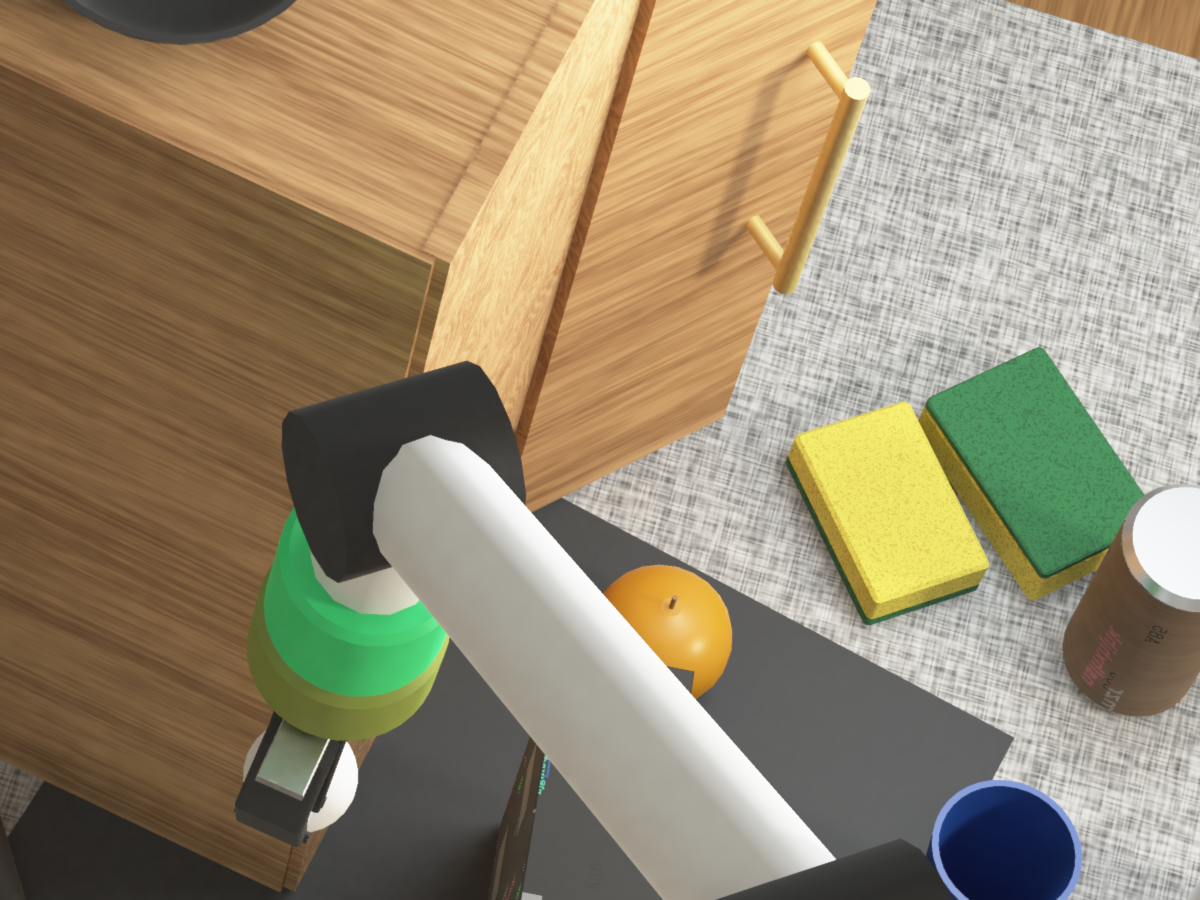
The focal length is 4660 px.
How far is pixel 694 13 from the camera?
1.86 m

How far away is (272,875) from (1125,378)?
20.30 inches

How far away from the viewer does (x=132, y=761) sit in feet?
6.80

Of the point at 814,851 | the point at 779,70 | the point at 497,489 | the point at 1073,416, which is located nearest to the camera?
the point at 814,851

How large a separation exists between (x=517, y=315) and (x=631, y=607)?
0.26 m

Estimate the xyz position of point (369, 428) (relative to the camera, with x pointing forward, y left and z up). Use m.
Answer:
(1.461, 0.072, 0.007)

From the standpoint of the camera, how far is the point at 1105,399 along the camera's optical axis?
231.4 centimetres

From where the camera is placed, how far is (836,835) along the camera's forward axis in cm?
217.7

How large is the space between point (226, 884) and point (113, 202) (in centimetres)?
51.6

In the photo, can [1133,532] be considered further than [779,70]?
Yes

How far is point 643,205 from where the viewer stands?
2.00 meters

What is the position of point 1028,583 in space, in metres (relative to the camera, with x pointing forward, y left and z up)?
(2.244, -0.206, -0.064)

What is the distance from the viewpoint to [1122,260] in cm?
235.5

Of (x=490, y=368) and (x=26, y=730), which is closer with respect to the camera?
(x=490, y=368)

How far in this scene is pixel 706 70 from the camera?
75.43 inches

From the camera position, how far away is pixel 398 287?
1.65 meters

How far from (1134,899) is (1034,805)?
0.12 m
